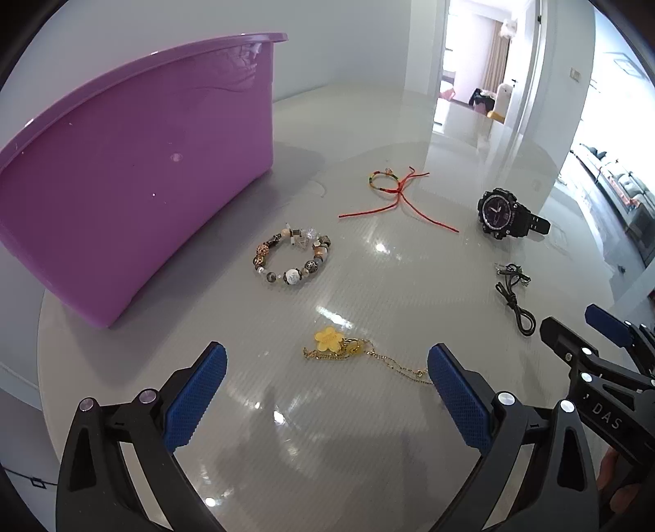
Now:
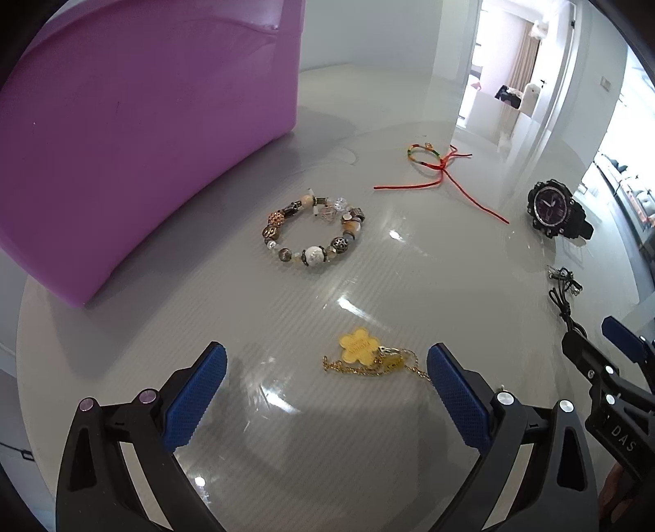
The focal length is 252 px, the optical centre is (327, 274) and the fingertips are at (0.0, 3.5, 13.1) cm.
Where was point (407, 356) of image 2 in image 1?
[364, 343]
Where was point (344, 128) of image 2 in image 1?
[316, 161]
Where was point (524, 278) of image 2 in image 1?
[477, 277]
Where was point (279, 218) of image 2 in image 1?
[265, 249]
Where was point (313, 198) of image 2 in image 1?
[290, 231]
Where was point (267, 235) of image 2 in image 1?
[256, 263]
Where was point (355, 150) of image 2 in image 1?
[324, 183]
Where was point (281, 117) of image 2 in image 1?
[259, 159]
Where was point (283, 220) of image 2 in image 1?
[268, 250]
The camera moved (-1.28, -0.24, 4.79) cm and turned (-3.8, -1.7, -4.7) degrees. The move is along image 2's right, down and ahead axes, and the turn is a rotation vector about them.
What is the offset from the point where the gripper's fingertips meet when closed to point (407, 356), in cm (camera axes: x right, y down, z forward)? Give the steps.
Match in image 1: (364, 343)
Lens distortion: too large to triangulate
Estimated depth ≈ 11.9 cm
Right of the camera ≈ 4.1 cm
Down from the camera ≈ 4.2 cm
From the fingertips = (right, down, depth) − fingertips = (4.1, 4.2, 11.9) − (0.0, 3.5, 13.1) = (4.1, 0.7, -1.2) cm
Between the fingers? maybe
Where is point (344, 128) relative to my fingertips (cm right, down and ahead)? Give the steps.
Match in image 1: (316, 161)
Lens distortion: too large to triangulate
Estimated depth ≈ 26.4 cm
Right of the camera ≈ 2.1 cm
Down from the camera ≈ -17.4 cm
From the fingertips = (right, down, depth) − fingertips = (2.1, -17.4, 26.4) − (0.0, 3.5, 13.1) = (2.1, -20.9, 13.3) cm
Between the fingers? no
